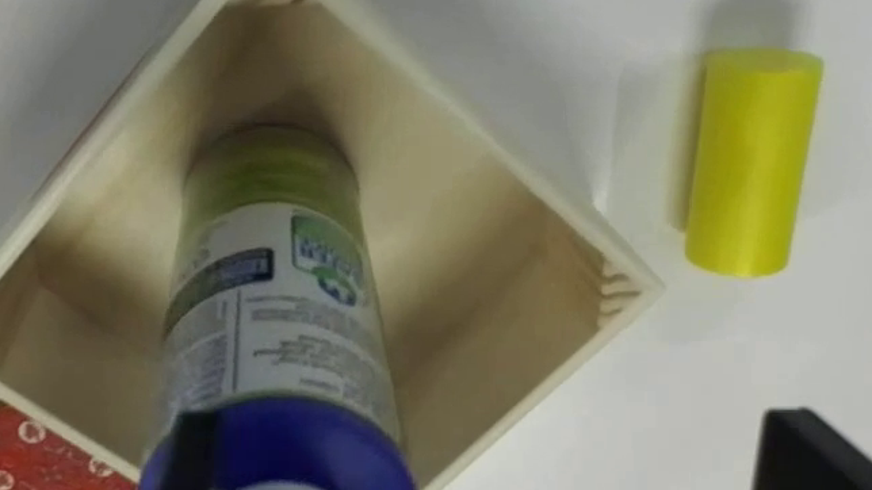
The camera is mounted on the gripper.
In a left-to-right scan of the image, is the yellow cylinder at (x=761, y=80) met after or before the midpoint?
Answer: after
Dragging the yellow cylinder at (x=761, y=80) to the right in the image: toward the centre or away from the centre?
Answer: away from the centre
